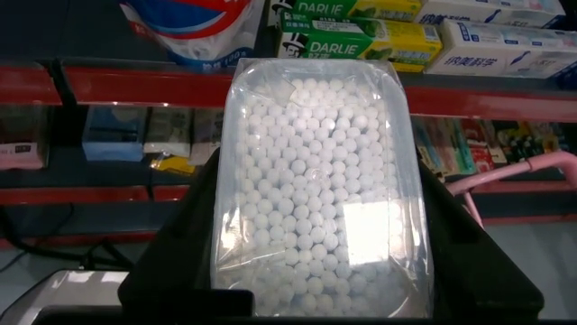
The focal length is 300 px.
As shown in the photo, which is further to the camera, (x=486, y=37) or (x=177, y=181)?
(x=177, y=181)

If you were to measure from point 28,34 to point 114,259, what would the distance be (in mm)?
992

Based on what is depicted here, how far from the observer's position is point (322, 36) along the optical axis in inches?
12.26

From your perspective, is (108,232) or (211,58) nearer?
(211,58)

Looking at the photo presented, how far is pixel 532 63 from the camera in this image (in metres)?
0.390

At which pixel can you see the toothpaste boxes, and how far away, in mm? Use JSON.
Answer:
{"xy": [361, 36], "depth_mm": 319}

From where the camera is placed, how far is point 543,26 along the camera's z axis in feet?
1.393

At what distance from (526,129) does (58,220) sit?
1558 mm

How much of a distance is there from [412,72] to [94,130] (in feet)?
2.155

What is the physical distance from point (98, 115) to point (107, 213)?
486 millimetres

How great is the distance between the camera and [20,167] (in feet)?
2.088

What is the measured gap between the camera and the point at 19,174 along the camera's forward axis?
0.653m

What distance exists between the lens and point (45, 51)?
0.977 feet

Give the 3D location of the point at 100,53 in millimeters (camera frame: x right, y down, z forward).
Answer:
(-189, -116, 305)

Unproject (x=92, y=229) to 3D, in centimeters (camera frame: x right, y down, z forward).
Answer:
(-64.6, 21.8, 100.4)

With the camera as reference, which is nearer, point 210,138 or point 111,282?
point 210,138

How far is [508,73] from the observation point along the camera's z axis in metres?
0.405

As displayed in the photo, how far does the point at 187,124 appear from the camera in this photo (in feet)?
2.307
